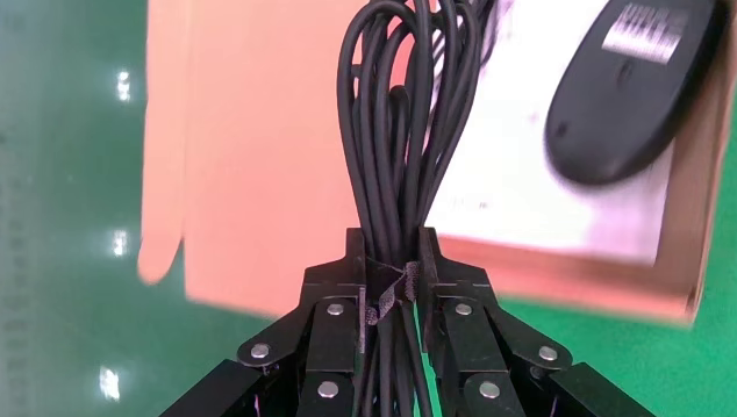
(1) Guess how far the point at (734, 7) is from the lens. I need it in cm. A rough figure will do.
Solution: roughly 24 cm
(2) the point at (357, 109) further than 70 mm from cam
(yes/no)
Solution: yes
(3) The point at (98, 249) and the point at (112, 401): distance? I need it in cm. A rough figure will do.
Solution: roughly 19 cm
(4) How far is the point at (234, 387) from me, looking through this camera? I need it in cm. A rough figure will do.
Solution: roughly 10 cm
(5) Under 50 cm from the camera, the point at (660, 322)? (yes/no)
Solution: yes
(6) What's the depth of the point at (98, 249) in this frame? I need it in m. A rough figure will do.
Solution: roughly 0.62 m
